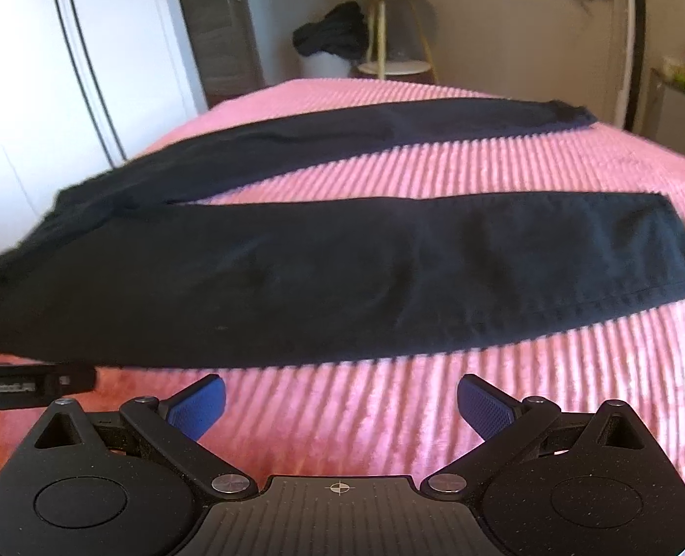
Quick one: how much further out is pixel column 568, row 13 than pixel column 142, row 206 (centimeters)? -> About 85.9 cm.
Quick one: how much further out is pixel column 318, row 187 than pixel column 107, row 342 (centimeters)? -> About 11.5 cm.
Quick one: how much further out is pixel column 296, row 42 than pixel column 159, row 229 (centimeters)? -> About 165.5 cm.
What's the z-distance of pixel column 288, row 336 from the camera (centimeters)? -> About 21.9 cm.
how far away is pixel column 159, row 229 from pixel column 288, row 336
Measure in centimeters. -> About 20.1 cm.
